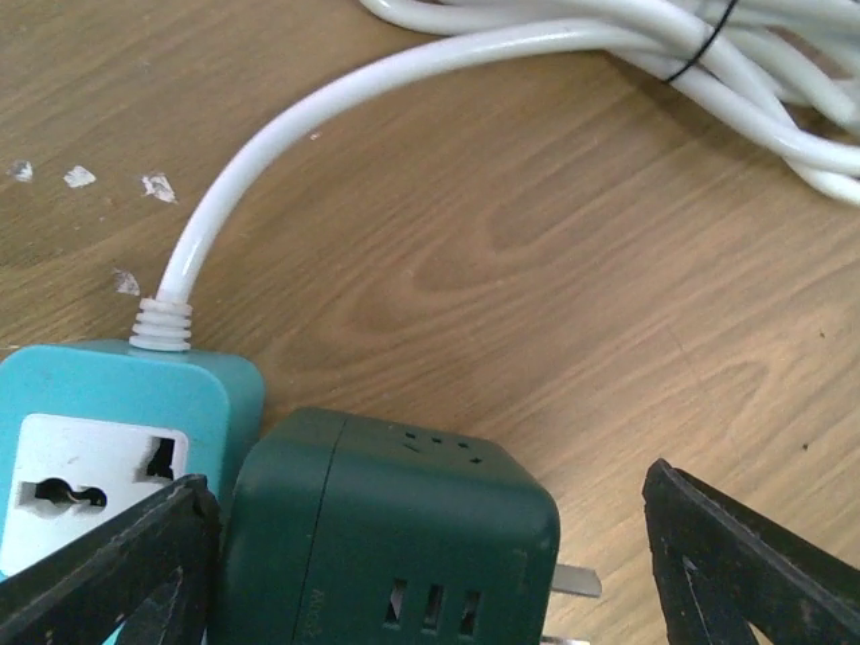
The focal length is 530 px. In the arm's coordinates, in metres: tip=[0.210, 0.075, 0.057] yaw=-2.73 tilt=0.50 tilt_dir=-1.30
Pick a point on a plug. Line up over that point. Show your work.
Plug: at (378, 531)
Where the gripper would land: (434, 505)
Error right in the image ≈ -0.010 m
Error up in the image ≈ 0.000 m
Image right, in the arm's axes = (cos(yaw), sin(yaw)) = (cos(-2.73), sin(-2.73)) = (-0.916, -0.400)
Image up, in the arm's axes = (-sin(yaw), cos(yaw)) = (0.400, -0.916)
Move = error right × image right + error up × image up = -0.010 × (-0.916, -0.400) + 0.000 × (0.400, -0.916) = (0.009, 0.004) m
Target = tip + move = (0.210, 0.075) + (0.009, 0.004) = (0.219, 0.079) m
Length of the move = √(0.009² + 0.004²) = 0.010 m
Lined up before the move (within 0.02 m)? 0.010 < 0.02, so yes
